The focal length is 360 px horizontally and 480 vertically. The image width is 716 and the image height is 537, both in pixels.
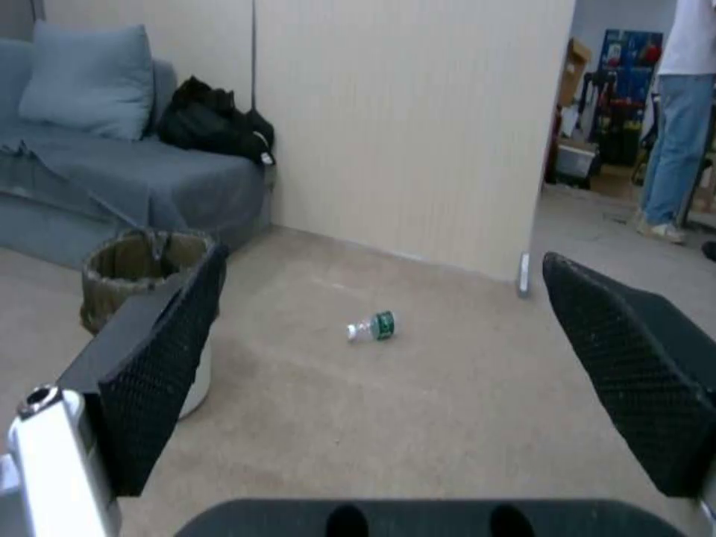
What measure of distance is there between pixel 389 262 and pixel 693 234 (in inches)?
95.54

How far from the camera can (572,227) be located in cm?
253.6

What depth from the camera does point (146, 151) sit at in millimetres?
1427

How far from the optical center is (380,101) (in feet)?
5.272

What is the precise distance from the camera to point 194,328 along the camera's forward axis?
93mm

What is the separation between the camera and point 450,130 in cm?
156.1

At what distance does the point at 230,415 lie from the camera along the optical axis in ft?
2.691

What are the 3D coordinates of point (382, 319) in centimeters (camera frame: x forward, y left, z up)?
(111.8, -6.9, -10.8)

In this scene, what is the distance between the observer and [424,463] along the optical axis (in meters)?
0.765

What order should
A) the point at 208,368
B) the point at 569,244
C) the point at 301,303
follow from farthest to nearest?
the point at 569,244, the point at 301,303, the point at 208,368

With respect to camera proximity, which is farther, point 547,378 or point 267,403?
point 547,378

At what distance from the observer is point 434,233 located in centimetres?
167.9

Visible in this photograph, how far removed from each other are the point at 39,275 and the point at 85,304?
2.551 feet

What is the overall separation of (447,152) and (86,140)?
1490mm

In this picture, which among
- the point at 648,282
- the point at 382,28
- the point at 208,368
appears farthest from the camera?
the point at 648,282

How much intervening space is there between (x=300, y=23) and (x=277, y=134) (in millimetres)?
387

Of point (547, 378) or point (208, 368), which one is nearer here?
point (208, 368)

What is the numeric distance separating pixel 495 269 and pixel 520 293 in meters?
0.173

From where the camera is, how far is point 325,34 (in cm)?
159.7

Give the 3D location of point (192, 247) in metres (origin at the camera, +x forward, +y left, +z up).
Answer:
(0.870, 0.401, 0.044)

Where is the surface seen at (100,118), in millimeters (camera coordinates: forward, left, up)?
(1584, 1140, 508)

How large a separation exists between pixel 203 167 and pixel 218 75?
24.25 inches

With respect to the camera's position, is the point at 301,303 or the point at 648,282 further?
the point at 648,282
